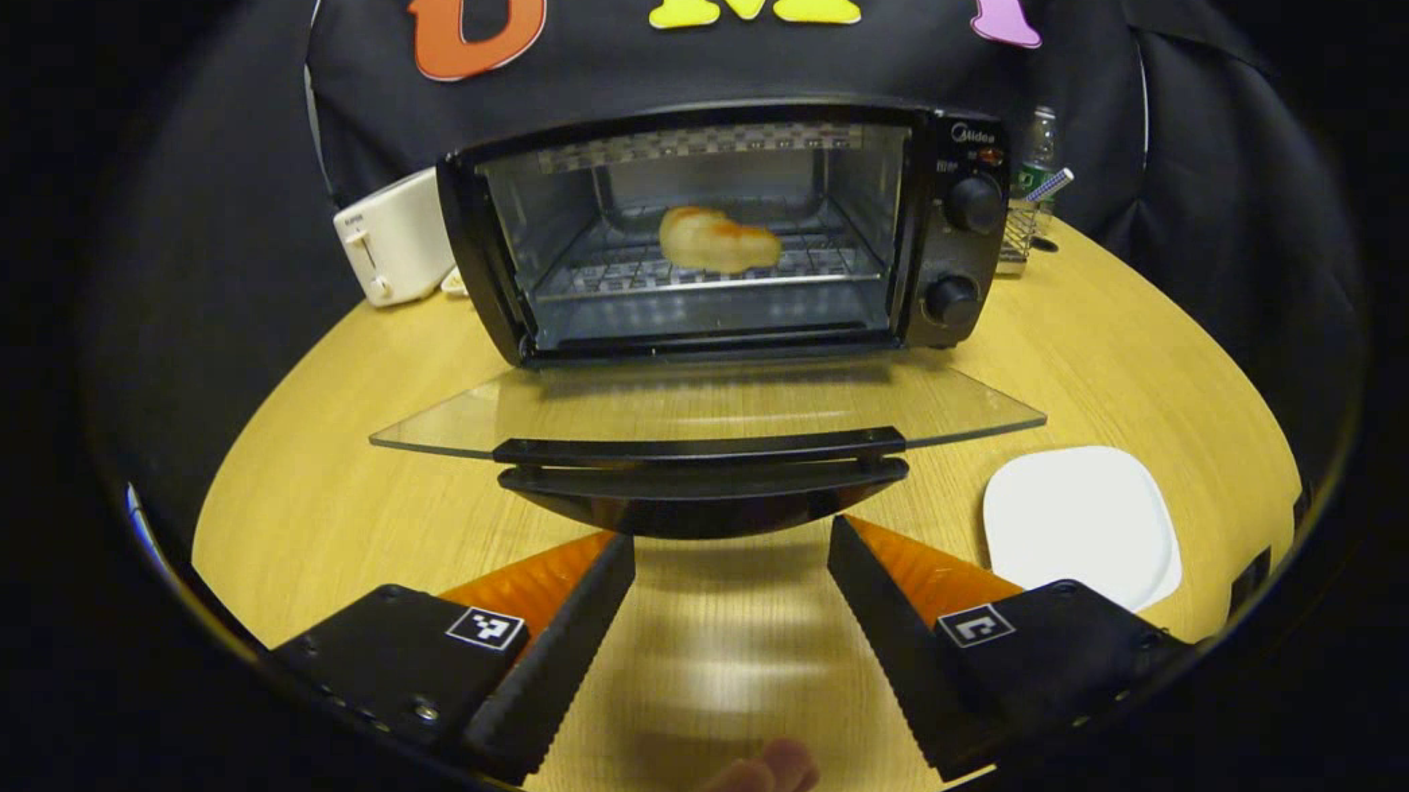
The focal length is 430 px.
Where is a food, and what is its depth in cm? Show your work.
Location: (709, 243)
Endpoints: (658, 234), (782, 247)
Size in pixels = √((782 - 658)² + (247 - 234)²) = 125 px
Real size ≈ 8.0 cm
Depth = focal length · real size / size in pixels = 430 · 8.0 / 125 = 27.5 cm
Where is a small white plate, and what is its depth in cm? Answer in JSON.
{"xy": [1074, 508], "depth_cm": 16.3}
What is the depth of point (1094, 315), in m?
0.303
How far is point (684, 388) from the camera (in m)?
0.277
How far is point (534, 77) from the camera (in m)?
0.491
